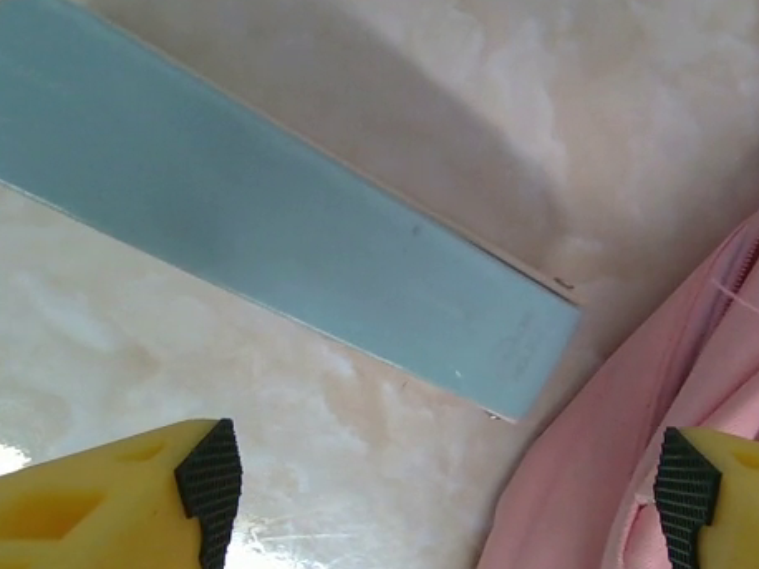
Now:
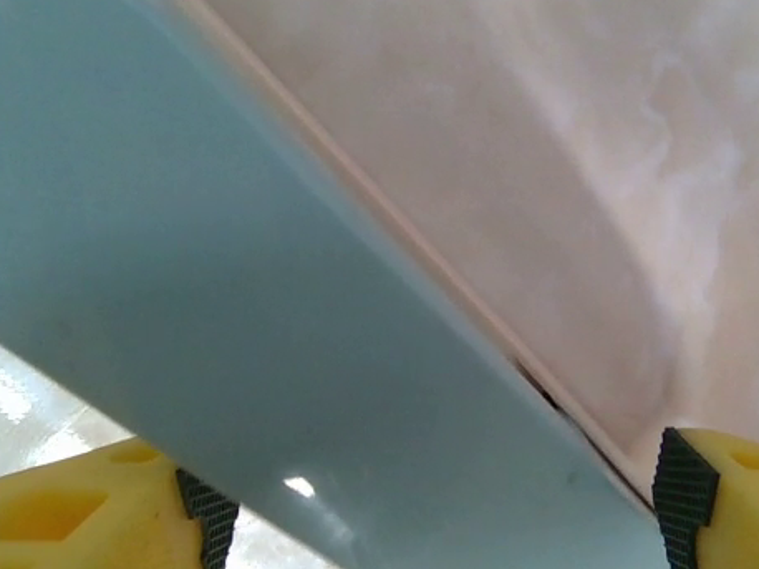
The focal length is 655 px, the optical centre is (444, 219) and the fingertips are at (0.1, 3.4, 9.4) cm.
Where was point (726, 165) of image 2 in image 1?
[533, 35]
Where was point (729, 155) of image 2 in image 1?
[533, 27]
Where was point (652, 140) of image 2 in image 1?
[468, 33]
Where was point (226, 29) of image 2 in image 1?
[136, 39]
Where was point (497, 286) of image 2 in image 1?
[388, 168]
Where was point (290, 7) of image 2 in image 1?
[176, 13]
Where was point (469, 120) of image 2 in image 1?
[327, 56]
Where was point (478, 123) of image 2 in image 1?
[334, 56]
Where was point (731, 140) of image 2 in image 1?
[530, 16]
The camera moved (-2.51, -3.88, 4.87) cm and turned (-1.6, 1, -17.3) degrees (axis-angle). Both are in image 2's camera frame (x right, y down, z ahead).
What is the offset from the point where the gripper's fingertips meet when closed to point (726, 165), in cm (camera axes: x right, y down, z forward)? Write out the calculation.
Match in image 1: (533, 35)
Lens distortion: small
With the camera's turn undone = (533, 35) rotated by (1.6, -1, 17.3) degrees = (576, 49)
Parallax in x = 576 - 726 = -150 px
Pixels from centre = 576 - 444 = 132 px
Depth = (focal length · move right - pixels from centre · move ahead) / parallax = (655 · (-2.51) - 132 · 4.87) / (-150) = (-1644.05 - 642.84) / (-150) = -2286.89 / (-150) = 15.2 cm
Right of the camera = (x - centre x) · depth / focal length = (726 - 444) · 15.2 / 655 = 6.5 cm
Down from the camera = (y - centre y) · depth / focal length = (165 - 219) · 15.2 / 655 = -1.3 cm
From the fingertips = (right, down, depth) - fingertips = (6.5, -1.3, 15.2) - (0.1, 3.4, 9.4) = (6.4, -4.7, 5.8) cm
Would closing now pinch that exact spot? no
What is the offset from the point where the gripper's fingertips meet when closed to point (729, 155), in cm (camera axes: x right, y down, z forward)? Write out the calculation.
Match in image 1: (533, 27)
Lens distortion: small
With the camera's turn undone = (533, 27) rotated by (1.6, -1, 17.3) degrees = (578, 42)
Parallax in x = 578 - 729 = -151 px
Pixels from centre = 578 - 444 = 134 px
Depth = (focal length · move right - pixels from centre · move ahead) / parallax = (655 · (-2.51) - 134 · 4.87) / (-151) = (-1644.05 - 652.58) / (-151) = -2296.63 / (-151) = 15.2 cm
Right of the camera = (x - centre x) · depth / focal length = (729 - 444) · 15.2 / 655 = 6.6 cm
Down from the camera = (y - centre y) · depth / focal length = (155 - 219) · 15.2 / 655 = -1.5 cm
From the fingertips = (right, down, depth) - fingertips = (6.6, -1.5, 15.2) - (0.1, 3.4, 9.4) = (6.5, -4.9, 5.8) cm
Would closing now pinch that exact spot? no
